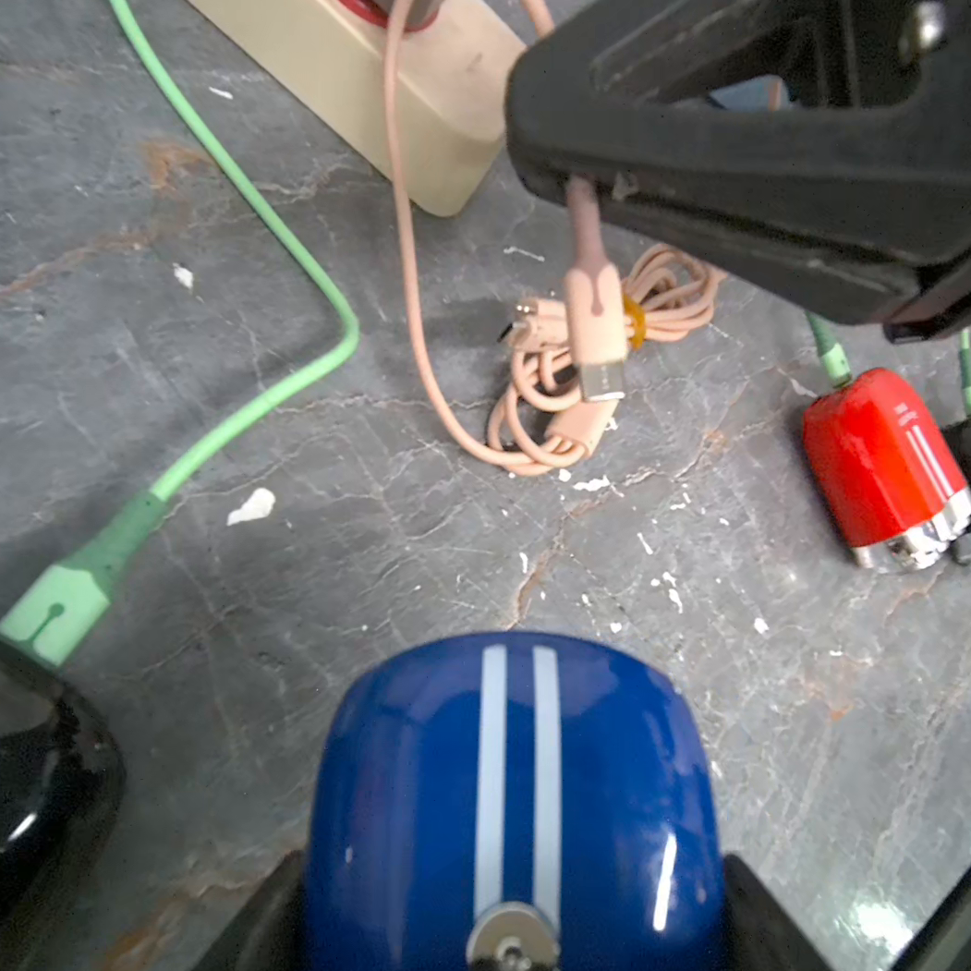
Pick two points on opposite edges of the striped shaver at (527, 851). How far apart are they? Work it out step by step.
Actual size ≈ 5.2 cm
Endpoints: (309, 851), (720, 851)
Size in the image = 720 - 309 = 411 px
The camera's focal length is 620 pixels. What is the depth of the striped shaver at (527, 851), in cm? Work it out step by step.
Depth = focal length × actual size / size in the image = 620 × 5.2 / 411 = 7.8 cm
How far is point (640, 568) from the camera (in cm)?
19.5
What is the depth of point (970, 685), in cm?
27.1
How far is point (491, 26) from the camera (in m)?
0.176
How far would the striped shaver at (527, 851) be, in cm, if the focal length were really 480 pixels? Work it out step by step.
Depth = focal length × actual size / size in the image = 480 × 5.2 / 411 = 6.1 cm
